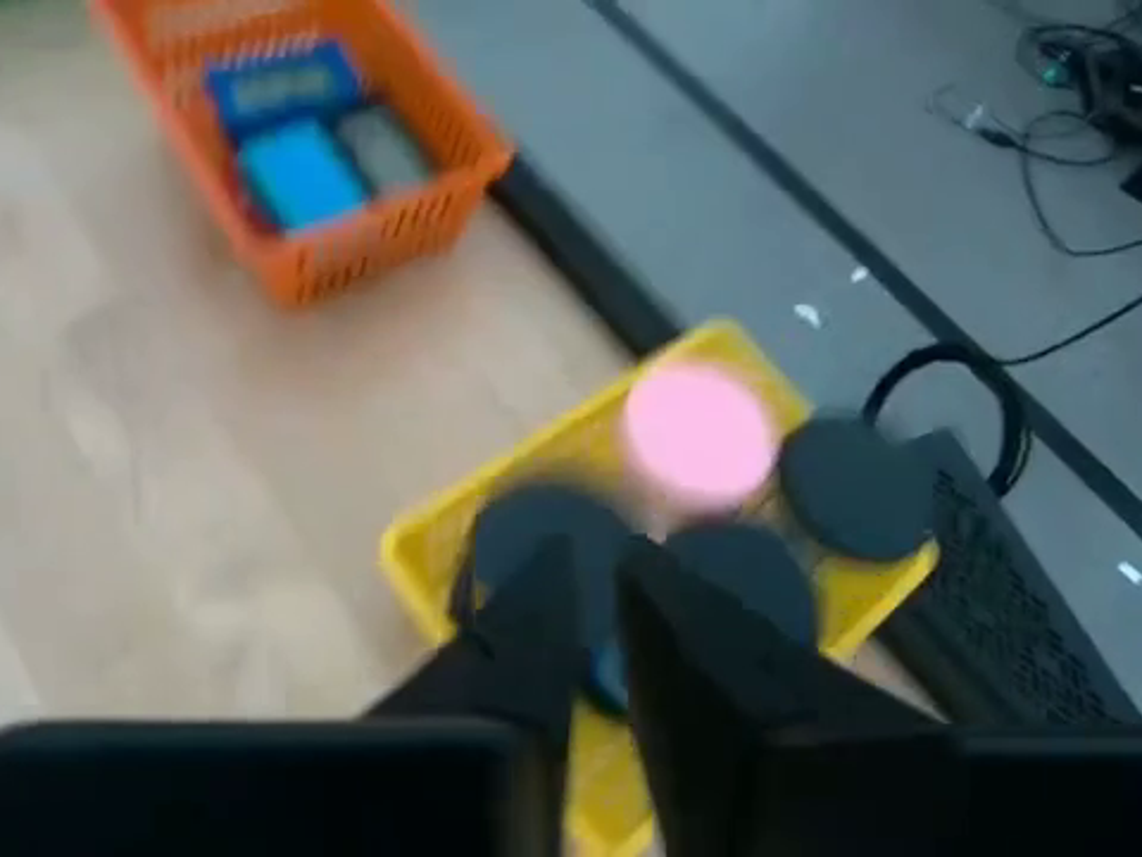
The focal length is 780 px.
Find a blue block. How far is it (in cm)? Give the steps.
Location: (300, 174)
Edge pixels: (254, 198), (341, 155)
Size in the image = √((341 - 254)² + (198 - 155)²) = 97 px
Actual size ≈ 4.1 cm
Distance = focal length · actual size / size in the image = 780 · 4.1 / 97 = 33.0 cm
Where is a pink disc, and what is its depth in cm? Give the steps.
Location: (695, 424)
Edge pixels: (641, 379), (754, 491)
Size in the image = √((754 - 641)² + (491 - 379)²) = 159 px
Actual size ≈ 4.4 cm
Distance = focal length · actual size / size in the image = 780 · 4.4 / 159 = 21.6 cm
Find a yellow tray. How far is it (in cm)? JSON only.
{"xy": [574, 443], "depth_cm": 26.5}
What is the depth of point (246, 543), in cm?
28.1
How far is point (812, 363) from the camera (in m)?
1.42
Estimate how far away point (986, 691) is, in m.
0.28
